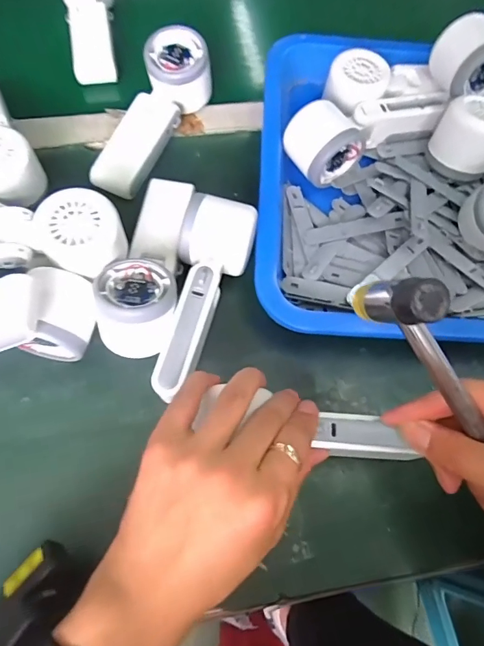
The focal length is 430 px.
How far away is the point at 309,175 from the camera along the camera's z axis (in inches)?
15.35

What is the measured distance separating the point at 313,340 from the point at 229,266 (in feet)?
0.30

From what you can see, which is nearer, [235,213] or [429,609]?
[235,213]

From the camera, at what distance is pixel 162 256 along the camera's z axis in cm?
35.4

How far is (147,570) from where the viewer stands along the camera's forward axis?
0.21m

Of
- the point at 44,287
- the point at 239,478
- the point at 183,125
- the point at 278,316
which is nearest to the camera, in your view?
the point at 239,478

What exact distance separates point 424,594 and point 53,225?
3.165ft

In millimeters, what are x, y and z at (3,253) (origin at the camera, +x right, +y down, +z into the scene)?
(-171, -50, 309)

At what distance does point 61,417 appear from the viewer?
32.2 cm

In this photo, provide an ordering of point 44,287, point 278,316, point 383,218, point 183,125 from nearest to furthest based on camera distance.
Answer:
1. point 44,287
2. point 278,316
3. point 383,218
4. point 183,125

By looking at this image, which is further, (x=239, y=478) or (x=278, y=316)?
(x=278, y=316)

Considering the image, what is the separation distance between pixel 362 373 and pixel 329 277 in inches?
3.32

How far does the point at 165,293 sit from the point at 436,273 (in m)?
0.22

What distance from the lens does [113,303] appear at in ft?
0.96

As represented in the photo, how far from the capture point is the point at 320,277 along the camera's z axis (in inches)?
14.36

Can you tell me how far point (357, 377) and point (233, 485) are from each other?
170mm

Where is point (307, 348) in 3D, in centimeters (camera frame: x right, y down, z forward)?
(5.5, 2.1, 36.0)

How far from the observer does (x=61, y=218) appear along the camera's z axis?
301mm

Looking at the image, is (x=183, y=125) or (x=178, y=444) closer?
(x=178, y=444)

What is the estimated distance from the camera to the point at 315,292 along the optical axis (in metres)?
0.36

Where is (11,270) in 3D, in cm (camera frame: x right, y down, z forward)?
(-16.9, -3.9, 31.6)

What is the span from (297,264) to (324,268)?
0.02 m

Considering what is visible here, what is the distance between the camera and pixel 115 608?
0.21m
